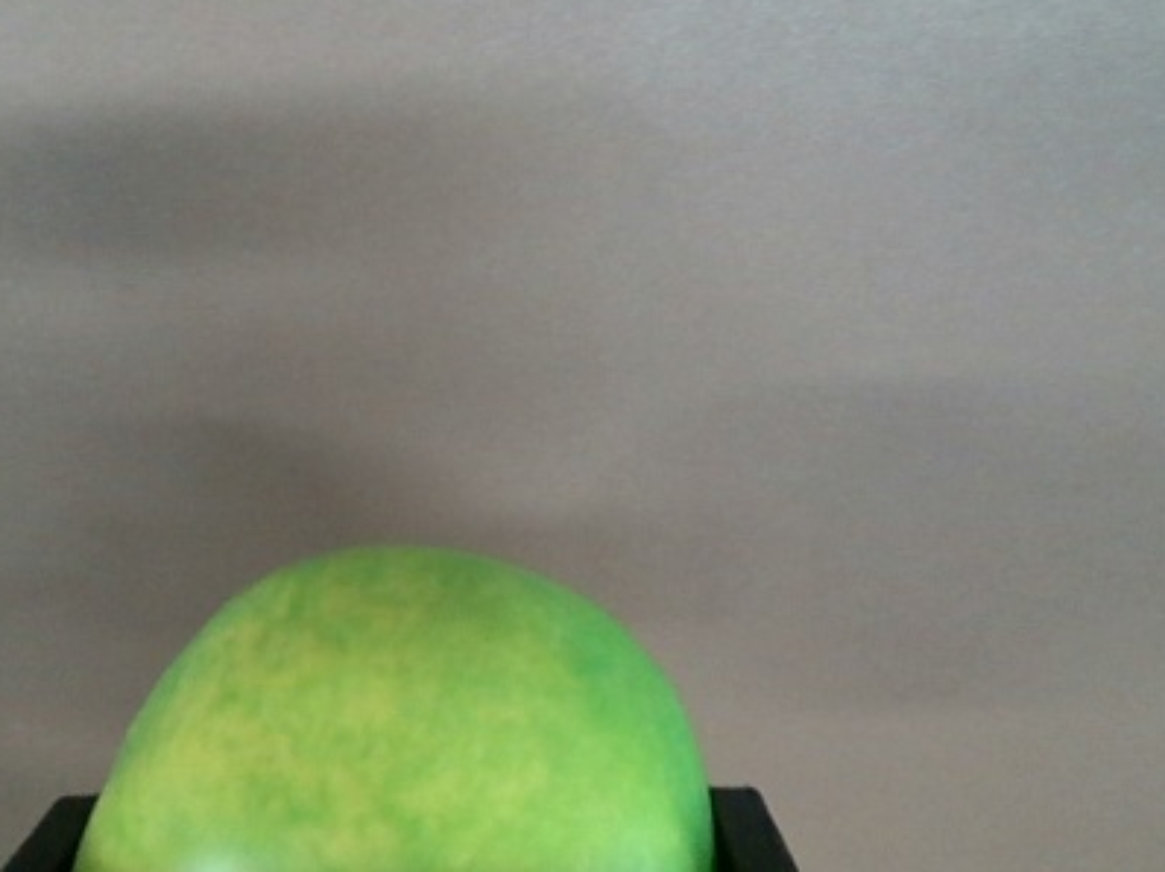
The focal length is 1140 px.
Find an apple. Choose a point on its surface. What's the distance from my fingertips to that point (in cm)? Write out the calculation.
Where the fingertips would meet: at (408, 823), depth ≈ 16.4 cm
Apple: at (396, 858), depth ≈ 10.9 cm
Ahead = object depth − fingertip depth = 10.9 − 16.4 = -5.5 cm
Right of the fingertips ≈ 0.2 cm
Down from the fingertips ≈ -1.7 cm
Distance = √(ahead² + right² + down²) = √((-5.5)² + 0.2² + (-1.7)²) = 5.8 cm
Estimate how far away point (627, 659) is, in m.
0.136
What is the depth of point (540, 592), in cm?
14.0
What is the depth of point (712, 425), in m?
0.253
